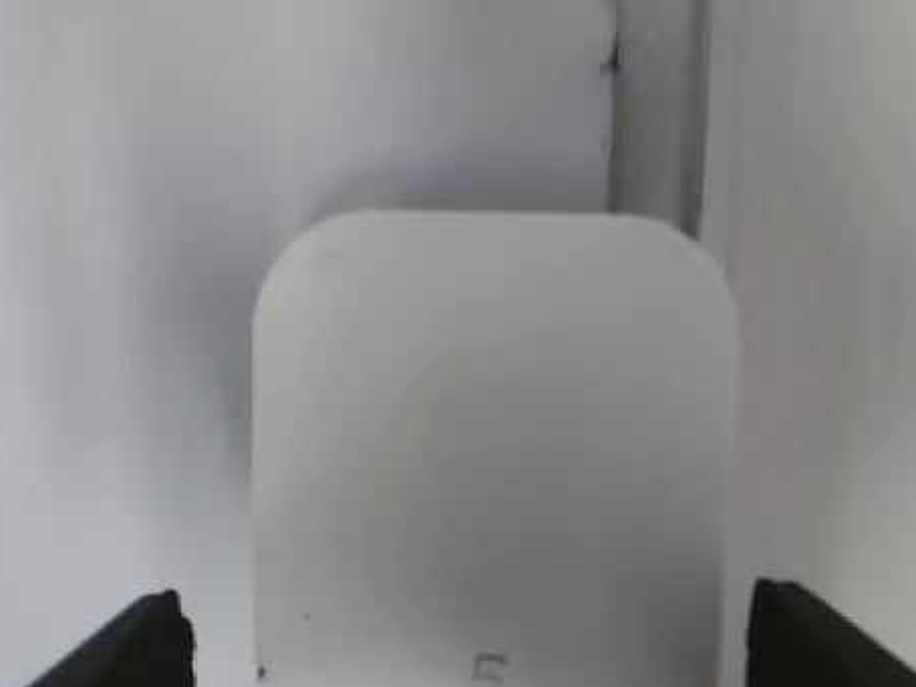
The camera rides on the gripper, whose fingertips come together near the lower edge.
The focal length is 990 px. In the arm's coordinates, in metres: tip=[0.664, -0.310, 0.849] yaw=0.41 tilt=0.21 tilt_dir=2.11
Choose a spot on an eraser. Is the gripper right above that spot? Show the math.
Eraser: at (492, 607)
Spot straight below the gripper: (466, 622)
Gap right in the picture: about 0.004 m
Gap up in the picture: about 0.002 m
Picture right, in the arm's axes = (cos(yaw), sin(yaw)) = (cos(0.41), sin(0.41)) = (0.917, 0.399)
Picture up, in the arm's axes = (-sin(yaw), cos(yaw)) = (-0.399, 0.917)
Move = gap right * picture right + gap up * picture up = 0.004 * (0.917, 0.399) + 0.002 * (-0.399, 0.917) = (0.003, 0.003) m
Target = tip + move = (0.664, -0.310) + (0.003, 0.003) = (0.667, -0.307) m
Distance to move = sqrt(0.003^2 + 0.003^2) = 0.004 m
Lined up (within 0.02 m)? 0.004 < 0.02, so yes
